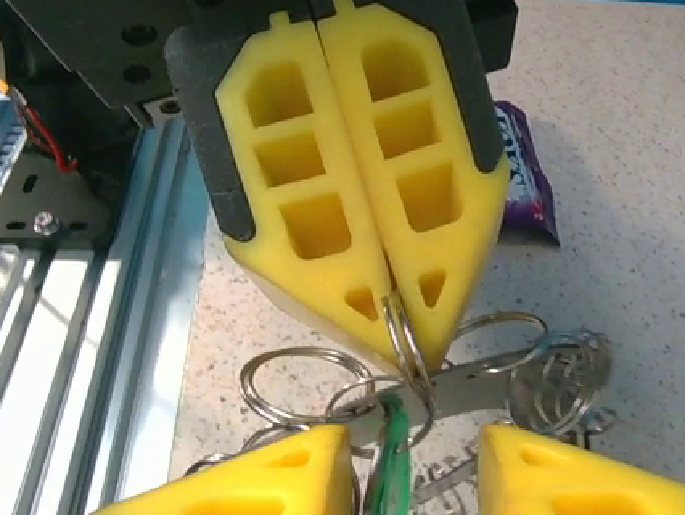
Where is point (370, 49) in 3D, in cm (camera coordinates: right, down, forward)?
(0.5, -3.7, 10.9)

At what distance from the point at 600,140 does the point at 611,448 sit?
25.6 centimetres

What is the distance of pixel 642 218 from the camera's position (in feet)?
1.400

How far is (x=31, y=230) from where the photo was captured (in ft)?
1.271

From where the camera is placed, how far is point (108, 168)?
1.377 feet

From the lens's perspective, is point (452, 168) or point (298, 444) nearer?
point (298, 444)

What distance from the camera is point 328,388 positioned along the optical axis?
33.9 cm

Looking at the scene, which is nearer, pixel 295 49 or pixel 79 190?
pixel 295 49

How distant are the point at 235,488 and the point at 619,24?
649 mm

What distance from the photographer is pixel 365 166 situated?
10.8 cm

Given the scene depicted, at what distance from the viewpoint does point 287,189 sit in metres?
0.109

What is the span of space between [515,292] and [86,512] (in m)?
0.254

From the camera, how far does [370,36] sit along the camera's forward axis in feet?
0.357

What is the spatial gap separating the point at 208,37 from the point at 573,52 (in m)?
0.527

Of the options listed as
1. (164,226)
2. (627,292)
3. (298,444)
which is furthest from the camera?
(164,226)

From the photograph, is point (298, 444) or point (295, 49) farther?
point (295, 49)

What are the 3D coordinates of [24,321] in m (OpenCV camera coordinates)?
(-0.171, 0.034, 0.361)

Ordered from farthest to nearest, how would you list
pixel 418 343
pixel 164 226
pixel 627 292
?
1. pixel 164 226
2. pixel 627 292
3. pixel 418 343

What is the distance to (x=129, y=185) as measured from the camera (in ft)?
1.405

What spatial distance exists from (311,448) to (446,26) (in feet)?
0.241

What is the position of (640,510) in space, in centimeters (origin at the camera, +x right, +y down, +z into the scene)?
(3.3, 2.8, 6.8)

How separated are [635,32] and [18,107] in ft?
1.762

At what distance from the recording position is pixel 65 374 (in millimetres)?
341
